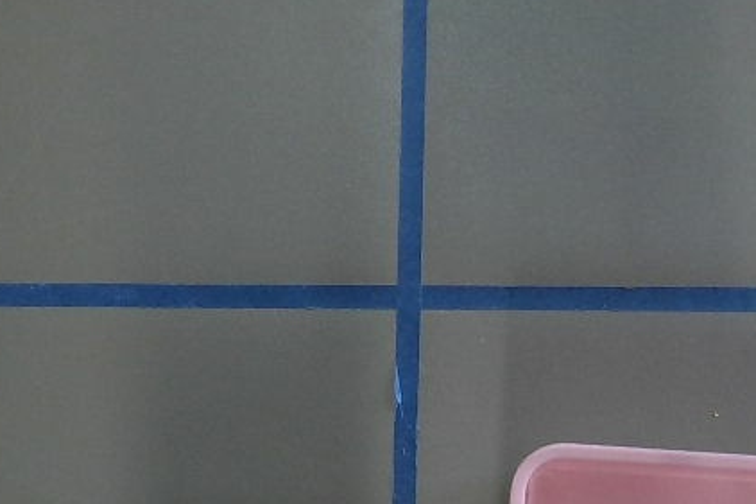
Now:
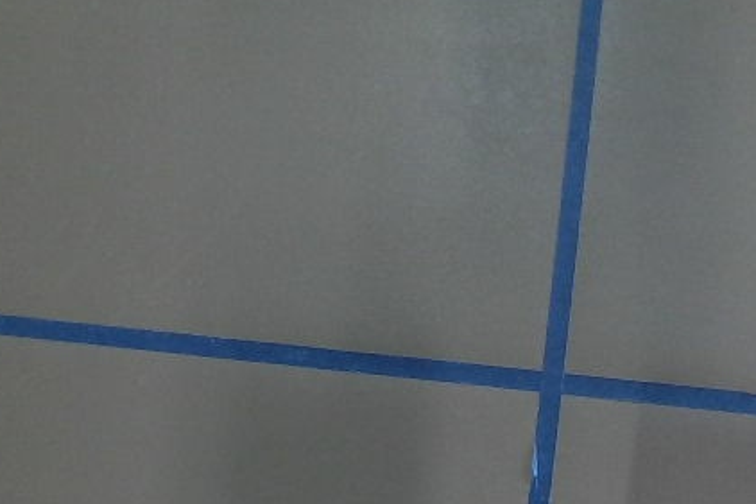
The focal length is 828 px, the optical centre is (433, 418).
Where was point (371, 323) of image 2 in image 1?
[204, 251]
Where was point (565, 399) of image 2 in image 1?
[424, 314]
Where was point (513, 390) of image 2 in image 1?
[369, 310]
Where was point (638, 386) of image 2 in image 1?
[503, 292]
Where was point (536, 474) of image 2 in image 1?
[400, 401]
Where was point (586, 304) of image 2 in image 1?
[438, 205]
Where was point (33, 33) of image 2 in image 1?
out of view
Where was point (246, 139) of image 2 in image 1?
[44, 56]
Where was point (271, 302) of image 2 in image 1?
[91, 238]
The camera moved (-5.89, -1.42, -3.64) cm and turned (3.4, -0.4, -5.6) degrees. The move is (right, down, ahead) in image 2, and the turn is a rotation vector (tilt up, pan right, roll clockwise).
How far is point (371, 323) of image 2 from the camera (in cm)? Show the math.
In image 1: (204, 251)
Lens distortion: small
With the camera's turn undone = (204, 251) rotated by (-3.4, 0.4, 5.6) degrees = (227, 281)
Parallax in x = 227 - 371 = -144 px
Pixels from centre = 227 - 433 = -206 px
Depth = (focal length * move right - pixels from centre * move ahead) / parallax = (828 * (-5.89) - (-206) * (-3.64)) / (-144) = (-4876.92 - 749.84) / (-144) = -5626.76 / (-144) = 39.1 cm
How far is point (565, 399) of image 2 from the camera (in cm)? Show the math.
In image 1: (424, 314)
Lens distortion: small
With the camera's turn undone = (424, 314) rotated by (-3.4, 0.4, 5.6) degrees = (438, 363)
Parallax in x = 438 - 565 = -127 px
Pixels from centre = 438 - 433 = 5 px
Depth = (focal length * move right - pixels from centre * move ahead) / parallax = (828 * (-5.89) - 5 * (-3.64)) / (-127) = (-4876.92 - (-18.2)) / (-127) = -4858.72 / (-127) = 38.3 cm
